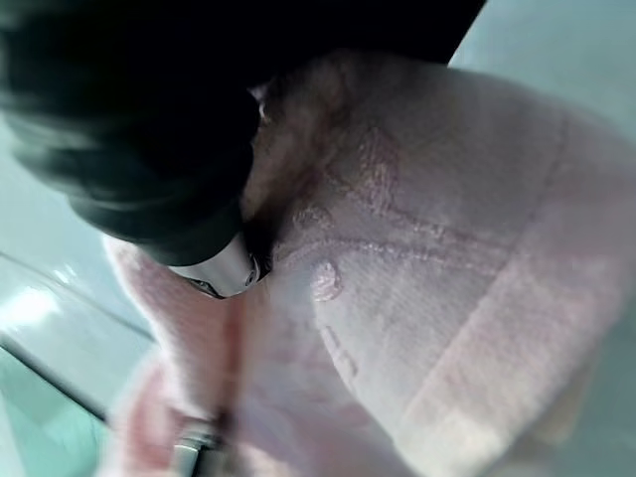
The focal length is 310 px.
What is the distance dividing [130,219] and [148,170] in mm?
18

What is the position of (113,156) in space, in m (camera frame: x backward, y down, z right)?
(-0.068, -0.021, -0.041)

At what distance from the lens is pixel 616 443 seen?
0.178 m

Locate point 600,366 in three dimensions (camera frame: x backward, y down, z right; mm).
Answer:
(-171, 62, 165)

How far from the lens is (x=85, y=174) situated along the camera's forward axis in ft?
0.232

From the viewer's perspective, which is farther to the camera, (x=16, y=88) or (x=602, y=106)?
(x=602, y=106)

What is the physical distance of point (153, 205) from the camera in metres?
0.082

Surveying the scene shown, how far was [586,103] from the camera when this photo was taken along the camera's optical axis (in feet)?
0.594

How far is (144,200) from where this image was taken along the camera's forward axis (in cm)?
8.0

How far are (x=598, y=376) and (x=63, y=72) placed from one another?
0.259m

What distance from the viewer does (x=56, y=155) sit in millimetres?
67

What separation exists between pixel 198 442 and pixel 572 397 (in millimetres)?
188

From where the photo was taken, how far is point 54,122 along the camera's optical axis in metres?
0.060

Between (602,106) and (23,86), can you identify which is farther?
(602,106)

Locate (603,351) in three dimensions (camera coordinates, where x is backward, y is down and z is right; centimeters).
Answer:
(-16.8, 5.3, 16.3)

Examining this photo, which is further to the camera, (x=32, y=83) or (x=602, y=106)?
(x=602, y=106)

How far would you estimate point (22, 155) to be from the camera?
0.068 metres

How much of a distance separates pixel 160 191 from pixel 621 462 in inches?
11.05

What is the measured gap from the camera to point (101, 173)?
0.231 ft
